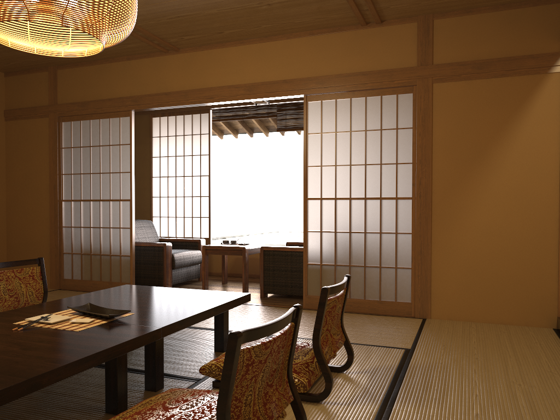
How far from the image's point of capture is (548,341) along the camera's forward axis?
3.33m

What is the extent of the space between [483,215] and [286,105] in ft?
10.6

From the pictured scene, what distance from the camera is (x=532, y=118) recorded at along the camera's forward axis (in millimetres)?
3714

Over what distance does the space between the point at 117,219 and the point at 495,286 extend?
21.4 ft

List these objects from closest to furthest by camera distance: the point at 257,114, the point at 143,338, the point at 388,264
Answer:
the point at 143,338
the point at 257,114
the point at 388,264

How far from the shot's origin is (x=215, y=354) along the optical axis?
9.94ft

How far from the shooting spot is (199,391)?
77.9 inches

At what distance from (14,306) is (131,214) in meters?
1.84

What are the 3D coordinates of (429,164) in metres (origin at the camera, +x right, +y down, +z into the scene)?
(1.23, -0.45, 3.99)

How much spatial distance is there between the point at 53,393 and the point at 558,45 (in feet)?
13.3

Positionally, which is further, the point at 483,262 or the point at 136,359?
the point at 483,262

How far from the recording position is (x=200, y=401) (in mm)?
1866

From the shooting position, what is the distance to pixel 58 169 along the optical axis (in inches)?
214

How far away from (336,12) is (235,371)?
333cm

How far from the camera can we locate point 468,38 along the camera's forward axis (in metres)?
3.87

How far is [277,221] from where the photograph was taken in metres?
12.9

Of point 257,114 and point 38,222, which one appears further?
point 257,114

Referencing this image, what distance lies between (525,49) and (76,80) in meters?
4.41

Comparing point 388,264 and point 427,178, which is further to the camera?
point 388,264

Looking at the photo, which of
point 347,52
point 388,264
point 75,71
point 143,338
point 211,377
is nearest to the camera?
point 143,338

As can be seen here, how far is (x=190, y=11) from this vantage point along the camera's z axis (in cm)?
392

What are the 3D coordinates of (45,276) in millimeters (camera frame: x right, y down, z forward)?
(-1741, 425, 3594)

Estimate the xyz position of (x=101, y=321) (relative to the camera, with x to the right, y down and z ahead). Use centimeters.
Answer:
(-87, 50, 237)
